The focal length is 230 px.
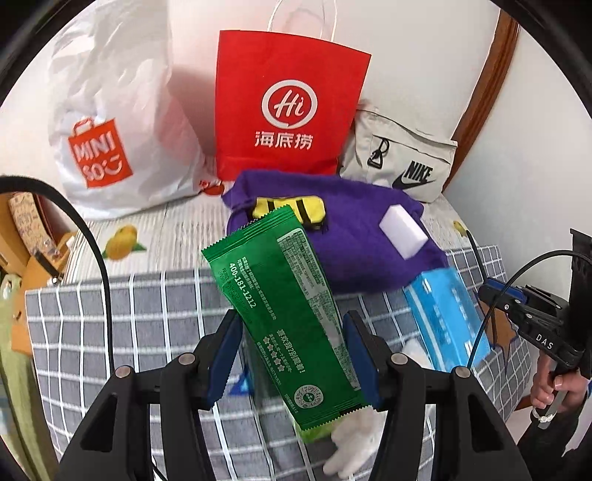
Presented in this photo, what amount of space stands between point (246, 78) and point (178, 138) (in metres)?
0.129

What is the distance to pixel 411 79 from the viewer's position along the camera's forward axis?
1.264ft

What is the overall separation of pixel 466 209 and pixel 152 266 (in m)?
0.887

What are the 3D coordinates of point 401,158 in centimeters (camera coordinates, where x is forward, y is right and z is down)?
(39.6, 22.3, -20.1)

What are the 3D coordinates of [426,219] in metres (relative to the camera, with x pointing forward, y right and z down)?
(0.459, 0.312, -0.087)

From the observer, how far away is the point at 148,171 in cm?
24.5

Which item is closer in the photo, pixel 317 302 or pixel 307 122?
pixel 317 302

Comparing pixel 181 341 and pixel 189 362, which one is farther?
pixel 181 341

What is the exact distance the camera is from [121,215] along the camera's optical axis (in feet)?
0.956

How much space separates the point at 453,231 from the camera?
17.92 inches

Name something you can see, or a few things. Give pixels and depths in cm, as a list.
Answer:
- green foil packet (281, 307): 10.9 cm
- checked bedspread (130, 326): 20.7 cm
- white cloth (355, 440): 16.2 cm
- red paper bag (289, 107): 29.4 cm
- white sponge block (403, 235): 34.5 cm
- beige Nike bag (403, 163): 40.1 cm

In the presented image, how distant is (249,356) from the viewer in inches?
7.25

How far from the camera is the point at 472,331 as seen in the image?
22.9 centimetres

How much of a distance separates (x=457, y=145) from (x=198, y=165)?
609 mm

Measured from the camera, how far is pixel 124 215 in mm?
292

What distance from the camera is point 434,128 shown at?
433mm

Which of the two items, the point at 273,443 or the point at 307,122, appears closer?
the point at 273,443

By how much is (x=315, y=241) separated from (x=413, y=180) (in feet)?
0.952
